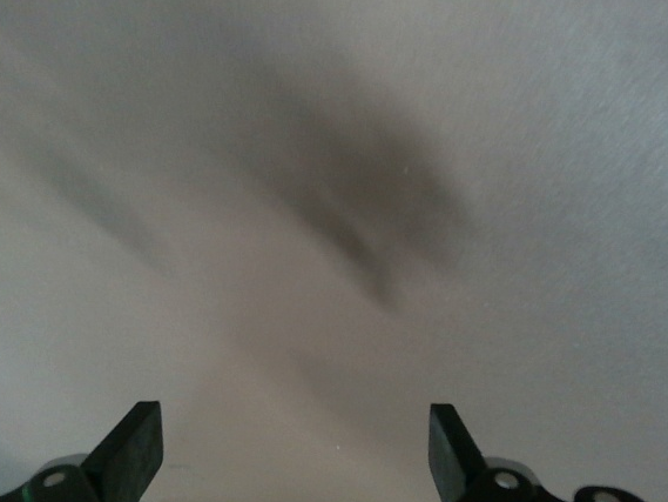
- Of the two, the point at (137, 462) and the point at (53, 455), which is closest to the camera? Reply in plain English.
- Closer: the point at (137, 462)
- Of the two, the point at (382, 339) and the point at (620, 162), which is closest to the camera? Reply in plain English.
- Closer: the point at (620, 162)
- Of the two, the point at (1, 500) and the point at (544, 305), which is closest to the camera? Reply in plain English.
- Closer: the point at (1, 500)
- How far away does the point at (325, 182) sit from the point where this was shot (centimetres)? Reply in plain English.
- It's 16.5 cm away.
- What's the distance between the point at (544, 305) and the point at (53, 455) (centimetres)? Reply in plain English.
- It comes to 35.2 cm.
